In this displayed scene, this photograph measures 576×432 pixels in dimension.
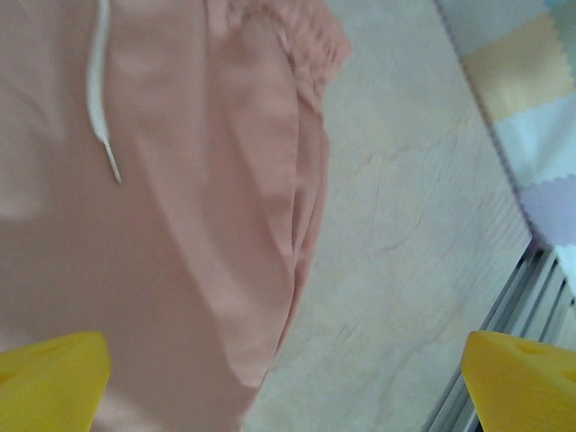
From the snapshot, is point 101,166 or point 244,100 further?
point 244,100

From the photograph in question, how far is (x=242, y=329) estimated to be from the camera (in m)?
0.179

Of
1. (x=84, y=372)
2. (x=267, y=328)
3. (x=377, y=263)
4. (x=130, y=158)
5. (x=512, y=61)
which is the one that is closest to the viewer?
(x=84, y=372)

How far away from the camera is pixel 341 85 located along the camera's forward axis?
260mm

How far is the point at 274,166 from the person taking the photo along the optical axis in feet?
0.689

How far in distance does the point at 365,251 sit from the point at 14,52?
0.215 meters

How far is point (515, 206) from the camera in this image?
39.9 cm

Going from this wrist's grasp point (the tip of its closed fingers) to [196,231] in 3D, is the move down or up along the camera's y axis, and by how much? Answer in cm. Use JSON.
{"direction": "up", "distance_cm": 2.8}

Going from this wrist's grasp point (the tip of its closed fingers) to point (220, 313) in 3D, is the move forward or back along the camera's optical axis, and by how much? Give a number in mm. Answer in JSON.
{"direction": "forward", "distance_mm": 82}

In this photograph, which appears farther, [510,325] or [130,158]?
[510,325]

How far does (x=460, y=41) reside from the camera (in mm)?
415

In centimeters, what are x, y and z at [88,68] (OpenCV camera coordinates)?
(-8.8, -6.8, 15.9)

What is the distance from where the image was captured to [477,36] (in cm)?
40.1

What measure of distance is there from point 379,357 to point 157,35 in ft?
0.763

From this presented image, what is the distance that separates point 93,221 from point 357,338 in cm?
16.7

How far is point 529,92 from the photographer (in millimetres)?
389

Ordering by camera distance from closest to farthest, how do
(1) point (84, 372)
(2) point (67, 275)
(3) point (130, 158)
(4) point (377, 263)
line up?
(1) point (84, 372)
(2) point (67, 275)
(3) point (130, 158)
(4) point (377, 263)

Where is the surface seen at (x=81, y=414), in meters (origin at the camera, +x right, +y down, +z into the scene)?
(-0.047, 0.046, 0.082)

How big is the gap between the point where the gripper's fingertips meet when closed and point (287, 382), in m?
0.110

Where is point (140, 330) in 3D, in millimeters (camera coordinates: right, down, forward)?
(-61, 49, 152)

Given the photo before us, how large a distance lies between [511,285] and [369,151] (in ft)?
0.753

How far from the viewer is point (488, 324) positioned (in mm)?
321

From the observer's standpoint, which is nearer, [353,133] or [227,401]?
[227,401]

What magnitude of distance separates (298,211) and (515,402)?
15.2 centimetres

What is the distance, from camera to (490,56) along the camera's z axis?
15.77 inches

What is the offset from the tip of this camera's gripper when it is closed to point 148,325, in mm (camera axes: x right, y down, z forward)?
(-60, 12, 62)

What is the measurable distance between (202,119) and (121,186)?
57 mm
